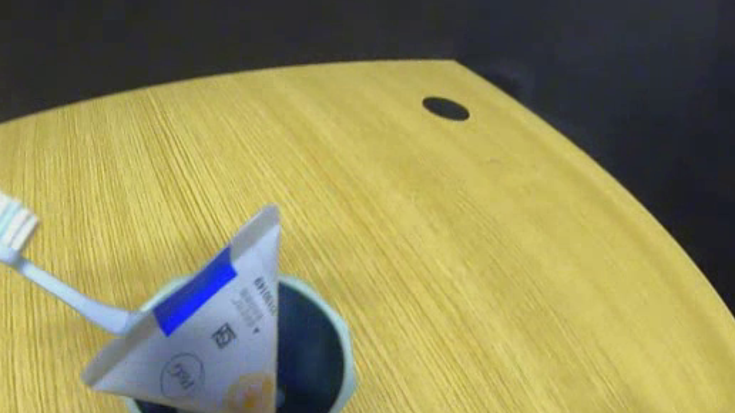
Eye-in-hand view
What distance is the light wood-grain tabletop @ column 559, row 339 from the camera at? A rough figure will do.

31 cm.

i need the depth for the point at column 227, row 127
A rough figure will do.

42 cm.

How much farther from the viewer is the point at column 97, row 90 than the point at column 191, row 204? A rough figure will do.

6 cm.

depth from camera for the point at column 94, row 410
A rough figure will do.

19 cm.

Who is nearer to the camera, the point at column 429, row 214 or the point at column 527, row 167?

The point at column 429, row 214.

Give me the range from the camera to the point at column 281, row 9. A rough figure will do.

43 cm.

